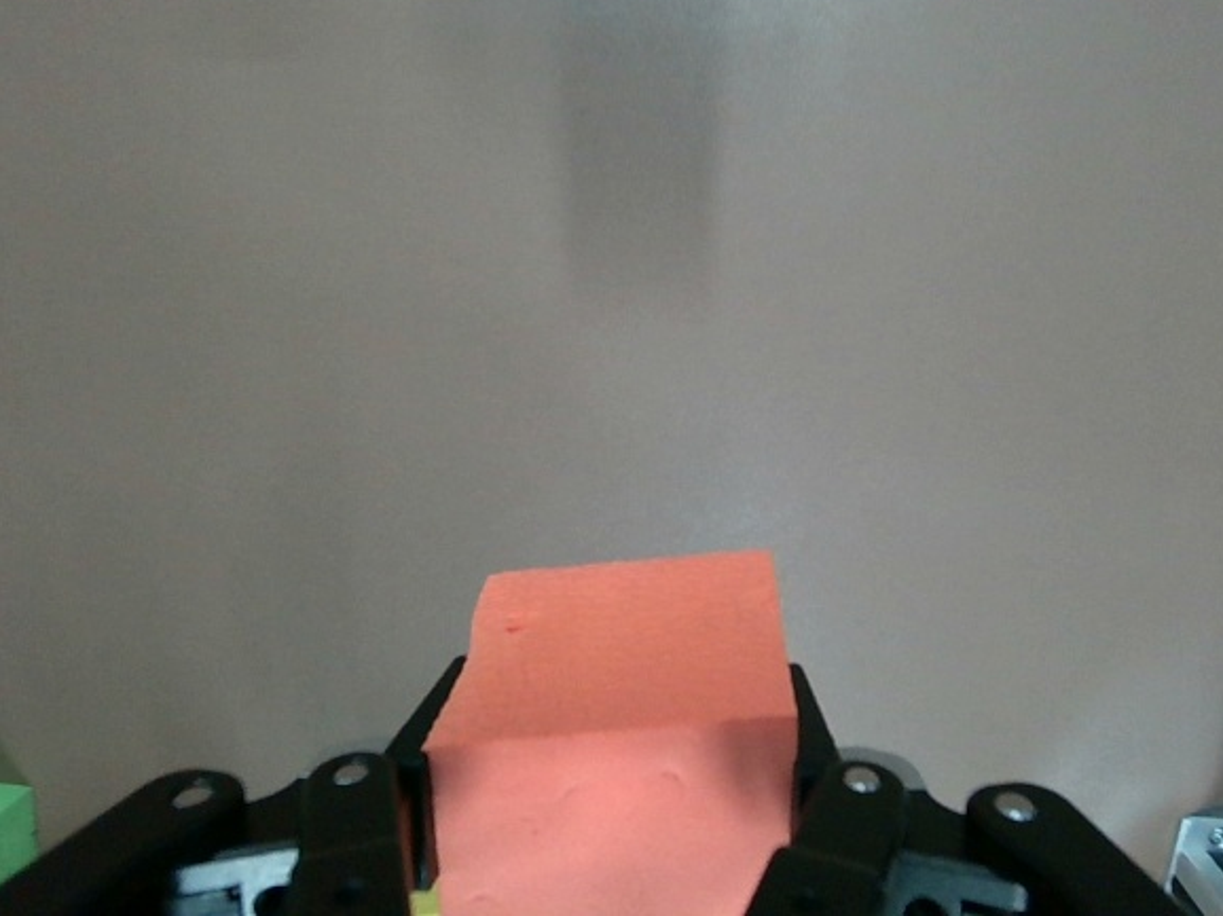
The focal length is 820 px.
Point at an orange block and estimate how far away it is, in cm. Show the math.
Location: (610, 747)
Endpoints: (430, 734), (794, 734)
Span in pixels = 794 - 430 = 364 px
Actual span ~ 5.7 cm
Distance from the camera = focal length * actual span / span in pixels = 820 * 5.7 / 364 = 12.8 cm
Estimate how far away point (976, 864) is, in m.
0.10
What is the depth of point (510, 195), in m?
0.36
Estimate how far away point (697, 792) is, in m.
0.12
